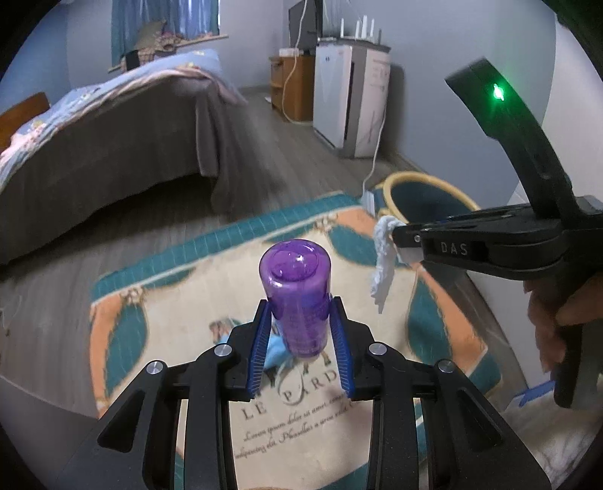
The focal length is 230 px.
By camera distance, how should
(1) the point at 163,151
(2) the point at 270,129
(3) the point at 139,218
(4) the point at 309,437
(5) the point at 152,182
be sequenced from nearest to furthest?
(4) the point at 309,437, (1) the point at 163,151, (5) the point at 152,182, (3) the point at 139,218, (2) the point at 270,129

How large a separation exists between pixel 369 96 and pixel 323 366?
1.06 m

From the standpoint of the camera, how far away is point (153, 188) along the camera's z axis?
2.903 feet

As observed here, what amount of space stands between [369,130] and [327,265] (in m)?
1.10

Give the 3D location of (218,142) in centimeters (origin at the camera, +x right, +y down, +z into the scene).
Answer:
(-25.7, -32.9, 63.3)

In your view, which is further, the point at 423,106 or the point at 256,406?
the point at 423,106

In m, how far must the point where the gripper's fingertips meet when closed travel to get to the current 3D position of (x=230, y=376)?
0.07

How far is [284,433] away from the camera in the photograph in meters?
0.18

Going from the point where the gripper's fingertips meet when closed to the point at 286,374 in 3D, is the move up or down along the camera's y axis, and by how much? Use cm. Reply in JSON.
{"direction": "down", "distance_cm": 10.2}

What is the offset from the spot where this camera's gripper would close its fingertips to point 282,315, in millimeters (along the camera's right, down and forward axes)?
(-9, -3, -21)

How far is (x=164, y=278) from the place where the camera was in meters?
0.29

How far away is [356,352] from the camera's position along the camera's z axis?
7.8 centimetres

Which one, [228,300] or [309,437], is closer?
[309,437]

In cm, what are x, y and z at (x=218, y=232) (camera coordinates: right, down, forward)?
(-13.3, -2.6, 35.2)

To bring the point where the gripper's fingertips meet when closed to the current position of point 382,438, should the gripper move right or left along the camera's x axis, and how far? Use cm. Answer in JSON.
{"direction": "right", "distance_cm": 2.0}

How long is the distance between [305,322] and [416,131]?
105.8 cm

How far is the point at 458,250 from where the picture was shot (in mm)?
86

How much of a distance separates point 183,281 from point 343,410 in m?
0.26

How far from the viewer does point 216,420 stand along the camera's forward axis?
0.148ft

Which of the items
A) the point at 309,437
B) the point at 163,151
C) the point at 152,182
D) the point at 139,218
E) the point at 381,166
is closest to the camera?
the point at 309,437

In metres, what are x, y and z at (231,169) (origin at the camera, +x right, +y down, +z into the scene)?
(-0.249, -0.280, 0.757)

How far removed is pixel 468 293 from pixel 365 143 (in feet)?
2.73

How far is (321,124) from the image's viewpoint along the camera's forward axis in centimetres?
114.4

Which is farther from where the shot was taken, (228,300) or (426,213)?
(426,213)

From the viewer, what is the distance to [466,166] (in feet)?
2.15

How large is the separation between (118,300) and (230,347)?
31.2 cm

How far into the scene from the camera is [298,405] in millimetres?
204
